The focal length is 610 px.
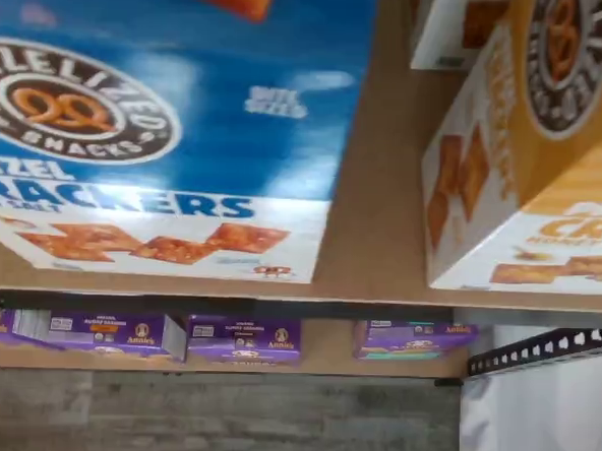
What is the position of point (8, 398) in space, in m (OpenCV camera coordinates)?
(-0.473, 0.281, 1.010)

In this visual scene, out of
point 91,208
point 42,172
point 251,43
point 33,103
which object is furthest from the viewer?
point 91,208

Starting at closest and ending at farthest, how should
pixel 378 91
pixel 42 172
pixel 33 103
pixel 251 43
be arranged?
pixel 251 43 < pixel 33 103 < pixel 42 172 < pixel 378 91

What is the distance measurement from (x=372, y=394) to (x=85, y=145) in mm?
921

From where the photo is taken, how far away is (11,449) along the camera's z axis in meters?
0.99

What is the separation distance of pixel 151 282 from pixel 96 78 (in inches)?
7.80

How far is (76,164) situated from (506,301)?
0.753ft

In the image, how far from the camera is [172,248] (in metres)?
0.26

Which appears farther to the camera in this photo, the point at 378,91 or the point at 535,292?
the point at 378,91

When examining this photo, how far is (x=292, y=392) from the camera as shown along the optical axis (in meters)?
1.02

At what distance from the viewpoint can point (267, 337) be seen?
77.0cm

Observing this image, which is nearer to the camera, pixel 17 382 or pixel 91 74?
pixel 91 74

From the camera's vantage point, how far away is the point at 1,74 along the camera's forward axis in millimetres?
141

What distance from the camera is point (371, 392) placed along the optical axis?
102.3 centimetres

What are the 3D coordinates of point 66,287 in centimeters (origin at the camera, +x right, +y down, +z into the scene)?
(-12.2, 3.3, 32.4)

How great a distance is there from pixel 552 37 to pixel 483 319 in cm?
21.6

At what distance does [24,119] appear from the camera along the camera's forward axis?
0.527ft

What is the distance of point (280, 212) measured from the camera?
0.21 metres

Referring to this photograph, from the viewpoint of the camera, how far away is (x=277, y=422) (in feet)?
3.30

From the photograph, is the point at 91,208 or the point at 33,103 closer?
the point at 33,103

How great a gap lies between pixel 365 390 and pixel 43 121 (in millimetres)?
931

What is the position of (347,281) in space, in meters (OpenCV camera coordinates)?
(0.025, 0.030, 0.325)

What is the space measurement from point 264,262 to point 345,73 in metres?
0.17
